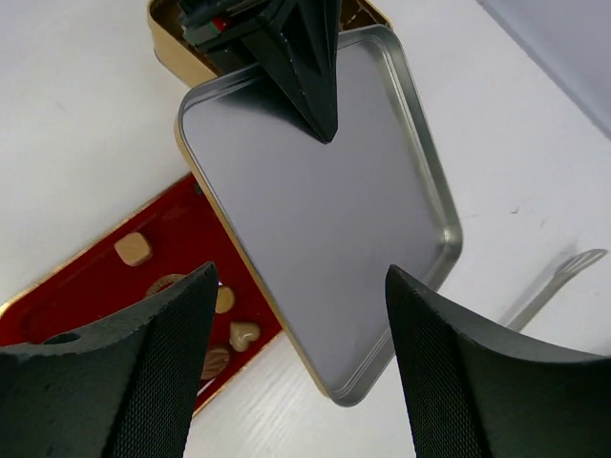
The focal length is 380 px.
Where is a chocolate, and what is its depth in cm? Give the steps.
Pixel: (243, 335)
Endpoints: (230, 336), (259, 336)
Size in the image = 259 − 230 = 29 px
Real size ≈ 2.6 cm
Distance = focal length × real size / size in the image = 380 × 2.6 / 29 = 34.1 cm
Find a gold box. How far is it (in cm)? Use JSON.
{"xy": [170, 36], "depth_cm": 32.3}
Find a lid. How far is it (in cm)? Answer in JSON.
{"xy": [315, 210], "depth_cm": 21.4}
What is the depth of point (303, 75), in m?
0.186
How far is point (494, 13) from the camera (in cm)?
51.3
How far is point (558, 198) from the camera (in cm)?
48.0
